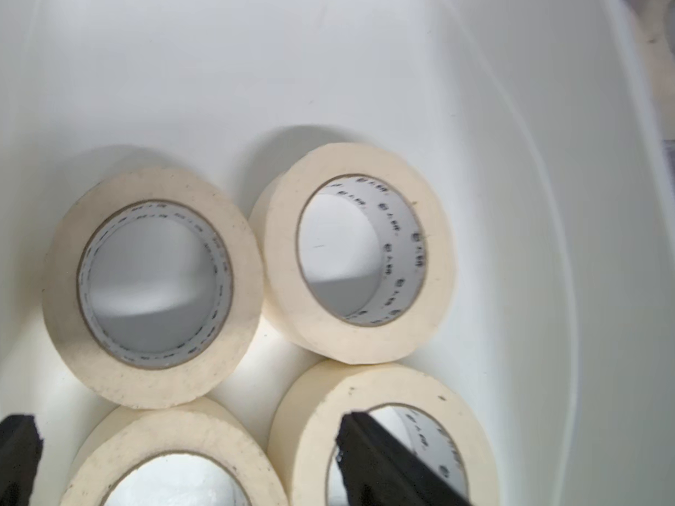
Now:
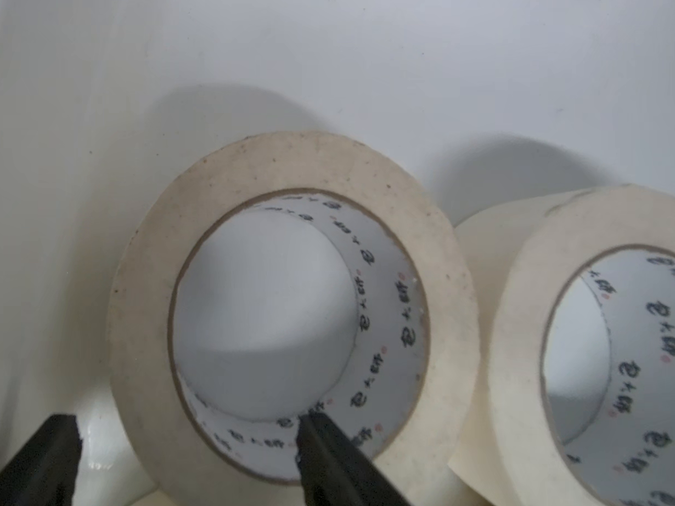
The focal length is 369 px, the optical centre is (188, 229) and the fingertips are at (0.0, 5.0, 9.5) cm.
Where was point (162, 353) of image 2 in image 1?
[78, 316]
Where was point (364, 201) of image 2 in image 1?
[175, 198]
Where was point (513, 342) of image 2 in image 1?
[278, 250]
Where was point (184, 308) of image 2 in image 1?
[96, 291]
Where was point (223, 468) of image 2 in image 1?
[129, 370]
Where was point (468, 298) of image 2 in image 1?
[248, 234]
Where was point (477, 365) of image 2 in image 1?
[262, 270]
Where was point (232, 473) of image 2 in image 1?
[135, 370]
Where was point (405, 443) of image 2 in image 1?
[230, 324]
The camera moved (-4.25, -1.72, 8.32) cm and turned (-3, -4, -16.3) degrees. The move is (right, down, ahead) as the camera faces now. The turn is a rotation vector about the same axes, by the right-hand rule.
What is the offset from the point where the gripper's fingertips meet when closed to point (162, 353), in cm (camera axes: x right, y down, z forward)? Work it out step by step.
In image 1: (78, 316)
Lens distortion: small
Without the rotation = (78, 316) rotated by (3, 4, 16.3) degrees = (89, 265)
Parallax in y = 265 − 353 = -88 px
Pixels from centre = 265 − 229 = 36 px
Depth = (focal length × move down − pixels from centre × move ahead) / parallax = (369 × (-1.72) − 36 × 8.32) / (-88) = (-634.68 − 299.52) / (-88) = -934.2 / (-88) = 10.6 cm
Right of the camera ≈ -0.8 cm
Down from the camera ≈ 3.3 cm
From the fingertips = (right, down, depth) − fingertips = (-0.8, 3.3, 10.6) − (0.0, 5.0, 9.5) = (-0.8, -1.7, 1.1) cm
Is that point where the fingertips would close? no
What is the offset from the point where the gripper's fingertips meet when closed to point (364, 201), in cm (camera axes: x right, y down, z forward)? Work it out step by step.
In image 1: (175, 198)
Lens distortion: small
Without the rotation = (175, 198) rotated by (3, 4, 16.3) degrees = (212, 180)
Parallax in x = 212 − 364 = -152 px
Pixels from centre = 212 − 188 = 24 px
Depth = (focal length × move right − pixels from centre × move ahead) / parallax = (369 × (-4.25) − 24 × 8.32) / (-152) = (-1568.25 − 199.68) / (-152) = -1767.93 / (-152) = 11.6 cm
Right of the camera = (x − centre x) × depth / focal length = (364 − 188) × 11.6 / 369 = 5.5 cm
Down from the camera = (y − centre y) × depth / focal length = (201 − 229) × 11.6 / 369 = -0.9 cm
From the fingertips = (right, down, depth) − fingertips = (5.5, -0.9, 11.6) − (0.0, 5.0, 9.5) = (5.5, -5.9, 2.1) cm
Is that point where the fingertips would close? no
